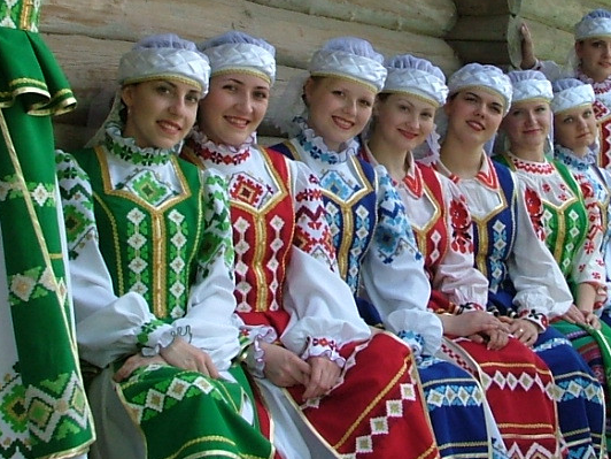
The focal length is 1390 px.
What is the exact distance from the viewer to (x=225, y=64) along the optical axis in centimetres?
358

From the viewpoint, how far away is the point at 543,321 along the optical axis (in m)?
4.40

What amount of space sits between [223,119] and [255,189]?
200 millimetres

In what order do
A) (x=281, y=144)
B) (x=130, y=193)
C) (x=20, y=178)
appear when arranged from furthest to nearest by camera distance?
(x=281, y=144)
(x=130, y=193)
(x=20, y=178)

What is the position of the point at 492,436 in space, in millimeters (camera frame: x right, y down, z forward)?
(507, 559, 3796)

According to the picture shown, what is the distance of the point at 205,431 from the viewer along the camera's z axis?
9.90ft

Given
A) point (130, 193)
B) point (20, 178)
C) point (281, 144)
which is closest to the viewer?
point (20, 178)

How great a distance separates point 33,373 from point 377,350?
1123 millimetres

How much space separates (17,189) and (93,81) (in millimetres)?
943

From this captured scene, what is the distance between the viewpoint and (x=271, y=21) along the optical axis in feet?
14.2

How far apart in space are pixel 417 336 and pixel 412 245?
0.94 feet

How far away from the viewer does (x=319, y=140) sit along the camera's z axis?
3.98m

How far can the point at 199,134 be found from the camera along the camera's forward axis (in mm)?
3658

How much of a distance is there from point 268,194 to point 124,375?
72 cm

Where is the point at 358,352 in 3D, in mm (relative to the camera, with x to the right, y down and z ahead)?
(138, 313, 3591)

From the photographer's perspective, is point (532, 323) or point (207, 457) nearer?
point (207, 457)

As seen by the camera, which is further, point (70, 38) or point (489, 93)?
point (489, 93)

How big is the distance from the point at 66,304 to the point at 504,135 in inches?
101

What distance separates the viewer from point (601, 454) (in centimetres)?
425

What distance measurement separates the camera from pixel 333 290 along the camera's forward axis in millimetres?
3683

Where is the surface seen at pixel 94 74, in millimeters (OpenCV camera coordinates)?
(-542, -401, 3620)

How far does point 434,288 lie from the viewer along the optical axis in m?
4.26

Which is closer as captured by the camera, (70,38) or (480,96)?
(70,38)
